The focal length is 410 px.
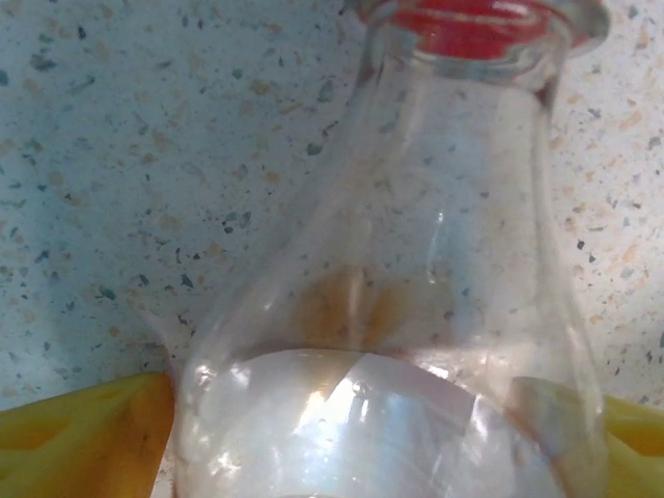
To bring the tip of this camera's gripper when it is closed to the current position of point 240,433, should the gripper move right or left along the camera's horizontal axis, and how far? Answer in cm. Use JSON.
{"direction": "left", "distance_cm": 2.0}

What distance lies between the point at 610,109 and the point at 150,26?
0.10 metres

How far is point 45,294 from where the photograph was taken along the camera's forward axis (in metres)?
0.09

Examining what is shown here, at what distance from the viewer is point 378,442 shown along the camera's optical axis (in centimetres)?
7.9

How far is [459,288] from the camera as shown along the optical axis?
9.7cm

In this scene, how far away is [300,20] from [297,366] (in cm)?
7.0

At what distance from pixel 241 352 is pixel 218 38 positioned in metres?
0.07

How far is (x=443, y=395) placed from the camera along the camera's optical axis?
0.270ft

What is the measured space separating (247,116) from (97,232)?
40 mm

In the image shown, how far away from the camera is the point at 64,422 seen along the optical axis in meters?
0.07

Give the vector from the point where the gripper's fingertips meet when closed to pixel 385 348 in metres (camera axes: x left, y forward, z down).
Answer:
(-0.011, 0.001, -0.011)

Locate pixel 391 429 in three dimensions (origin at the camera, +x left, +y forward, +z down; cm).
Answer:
(-1.2, 8.0, 3.6)

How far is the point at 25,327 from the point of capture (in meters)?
0.09

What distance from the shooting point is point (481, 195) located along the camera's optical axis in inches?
3.61

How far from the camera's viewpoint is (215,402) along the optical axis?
0.285 feet

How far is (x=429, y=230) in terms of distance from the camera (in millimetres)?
92

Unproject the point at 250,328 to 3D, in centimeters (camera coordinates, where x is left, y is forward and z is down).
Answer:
(1.8, 9.1, 1.8)

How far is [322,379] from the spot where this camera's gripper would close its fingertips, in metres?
0.01

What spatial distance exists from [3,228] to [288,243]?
5.8 centimetres

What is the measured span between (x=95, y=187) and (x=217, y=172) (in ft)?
0.08

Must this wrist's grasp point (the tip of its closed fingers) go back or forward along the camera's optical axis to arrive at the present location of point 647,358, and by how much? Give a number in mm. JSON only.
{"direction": "forward", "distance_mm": 19}

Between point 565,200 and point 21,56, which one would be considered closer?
point 21,56

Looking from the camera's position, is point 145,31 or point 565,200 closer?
point 145,31

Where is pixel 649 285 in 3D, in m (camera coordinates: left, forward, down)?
(-0.084, 0.105, 0.010)
